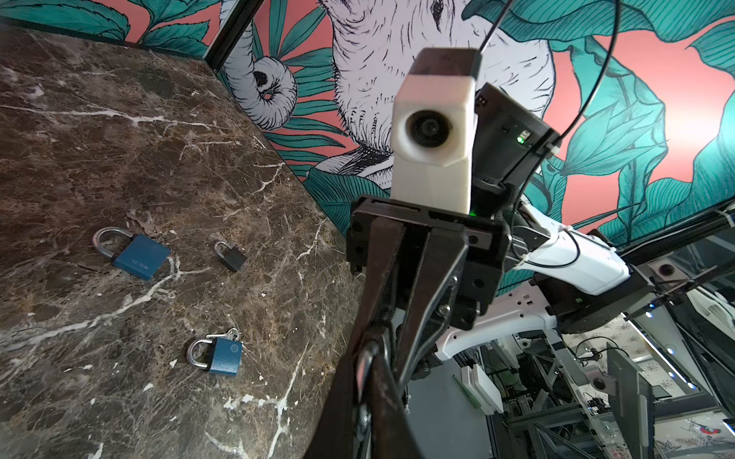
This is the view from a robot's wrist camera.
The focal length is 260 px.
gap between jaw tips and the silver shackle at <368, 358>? 1 cm
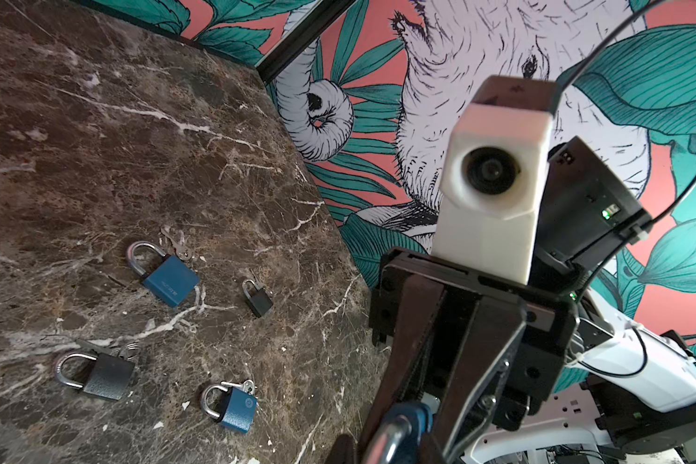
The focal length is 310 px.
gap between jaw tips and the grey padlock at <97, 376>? 29 cm
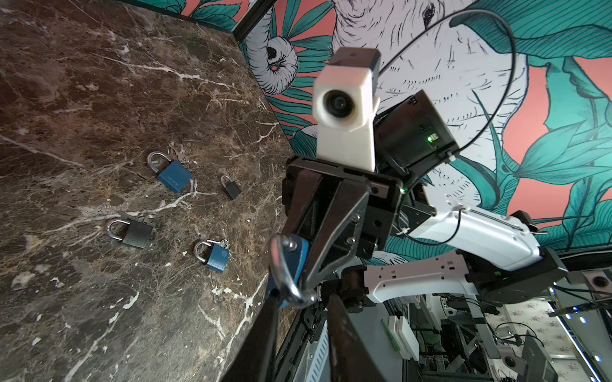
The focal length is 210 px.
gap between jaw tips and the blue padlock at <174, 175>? 35 cm
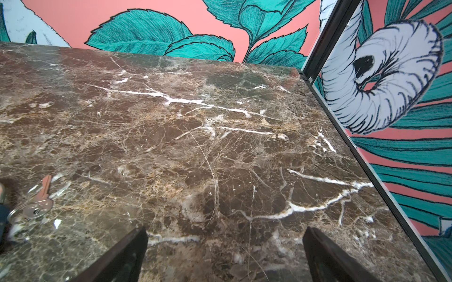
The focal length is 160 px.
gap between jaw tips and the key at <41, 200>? 19 cm
